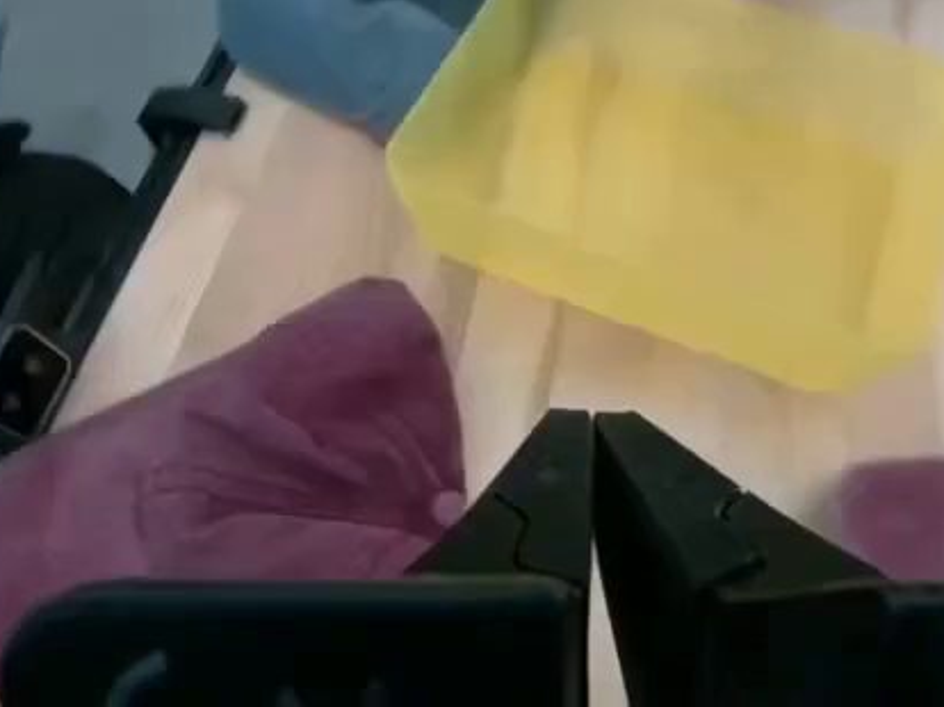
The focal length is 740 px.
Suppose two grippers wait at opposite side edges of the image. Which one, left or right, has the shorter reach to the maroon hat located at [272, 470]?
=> Left
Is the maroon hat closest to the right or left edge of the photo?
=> Left
